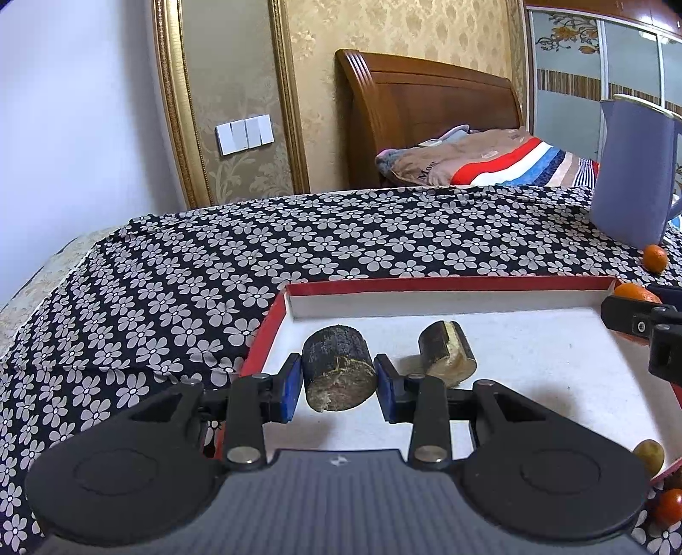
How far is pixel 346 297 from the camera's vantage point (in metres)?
0.26

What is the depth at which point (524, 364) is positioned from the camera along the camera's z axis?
207 mm

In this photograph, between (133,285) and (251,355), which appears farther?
(133,285)

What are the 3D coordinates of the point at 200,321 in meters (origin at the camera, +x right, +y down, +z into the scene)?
(-0.134, 0.036, 0.290)

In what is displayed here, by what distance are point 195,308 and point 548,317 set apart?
34.4cm

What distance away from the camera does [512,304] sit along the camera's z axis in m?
0.25

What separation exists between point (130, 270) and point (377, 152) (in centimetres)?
92.2

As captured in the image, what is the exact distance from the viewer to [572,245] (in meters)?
0.35

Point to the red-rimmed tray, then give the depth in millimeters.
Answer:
(447, 285), 248 millimeters

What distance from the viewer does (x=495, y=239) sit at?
1.220 feet

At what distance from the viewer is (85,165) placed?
2.019 feet

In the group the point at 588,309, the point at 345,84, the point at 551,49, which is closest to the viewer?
the point at 588,309

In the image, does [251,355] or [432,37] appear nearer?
[251,355]

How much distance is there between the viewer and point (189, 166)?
2.465 feet

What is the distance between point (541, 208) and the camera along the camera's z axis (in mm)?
450

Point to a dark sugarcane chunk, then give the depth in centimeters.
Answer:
(338, 367), 12.8 centimeters

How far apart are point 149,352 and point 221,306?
87 millimetres

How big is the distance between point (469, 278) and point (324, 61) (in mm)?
1068

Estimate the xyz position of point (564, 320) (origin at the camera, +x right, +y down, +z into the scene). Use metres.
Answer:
(0.205, 0.033, 0.235)
